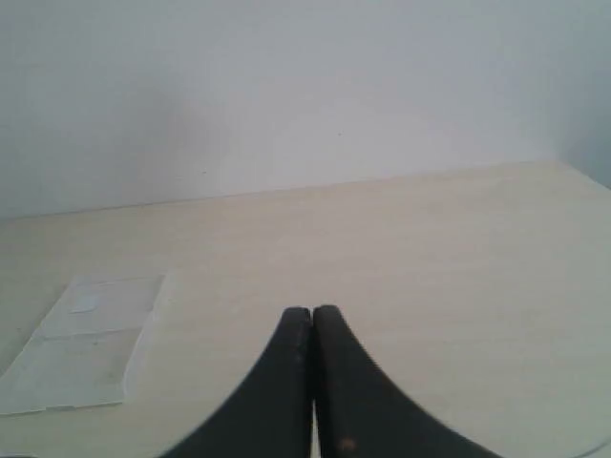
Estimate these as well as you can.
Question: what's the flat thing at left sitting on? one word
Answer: Table

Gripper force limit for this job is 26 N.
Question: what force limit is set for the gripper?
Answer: The gripper force limit is 26 N.

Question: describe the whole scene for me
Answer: A light wood-look surface runs back to a plain pale wall. A flat, translucent divided tray or panel lies at the left, and the dark gripper pokes in at the bottom centre. Most of the surface is empty, with a bit of a thin pale curve at the lower right edge.

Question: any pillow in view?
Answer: No, none visible.

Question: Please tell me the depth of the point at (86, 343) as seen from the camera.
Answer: 452 mm.

